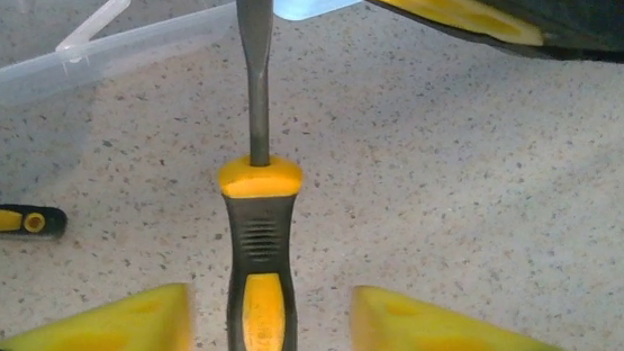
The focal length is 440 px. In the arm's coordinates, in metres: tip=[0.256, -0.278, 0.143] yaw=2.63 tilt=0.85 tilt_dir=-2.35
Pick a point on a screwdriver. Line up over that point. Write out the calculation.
Screwdriver: at (262, 307)
Where the gripper would land: (270, 309)
Gap right in the image ≈ -0.004 m
Gap up in the image ≈ 0.001 m
Image right, in the arm's axes = (cos(yaw), sin(yaw)) = (cos(2.63), sin(2.63)) = (-0.872, 0.490)
Image up, in the arm's axes = (-sin(yaw), cos(yaw)) = (-0.490, -0.872)
Move = gap right * image right + gap up * image up = -0.004 * (-0.872, 0.490) + 0.001 * (-0.490, -0.872) = (0.003, -0.003) m
New position = tip + move = (0.256, -0.278) + (0.003, -0.003) = (0.259, -0.281) m
Distance to move = sqrt(0.003^2 + (-0.003)^2) = 0.004 m
Lined up before moving (within 0.02 m)? 0.004 < 0.02, so yes
